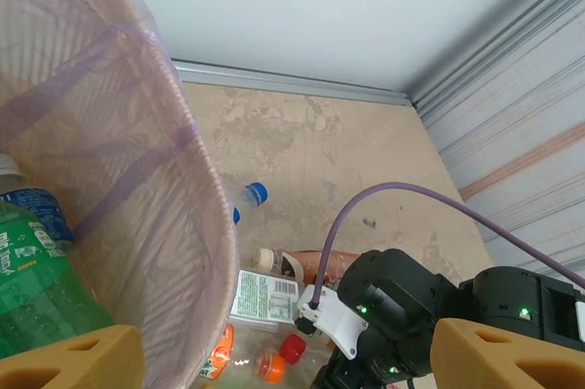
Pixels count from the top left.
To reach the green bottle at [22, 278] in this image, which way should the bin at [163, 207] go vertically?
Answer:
down
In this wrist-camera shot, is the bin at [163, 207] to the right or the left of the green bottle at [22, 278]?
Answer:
right
